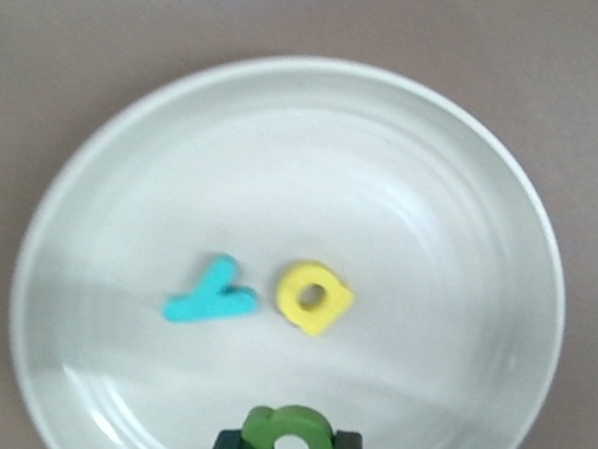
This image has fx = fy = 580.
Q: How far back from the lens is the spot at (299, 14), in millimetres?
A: 207 millimetres
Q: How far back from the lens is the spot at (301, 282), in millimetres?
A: 216 millimetres
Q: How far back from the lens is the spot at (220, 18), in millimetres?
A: 205 millimetres
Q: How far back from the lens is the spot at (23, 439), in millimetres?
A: 234 millimetres
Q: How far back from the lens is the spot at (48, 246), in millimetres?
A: 196 millimetres
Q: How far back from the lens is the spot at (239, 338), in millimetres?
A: 226 millimetres
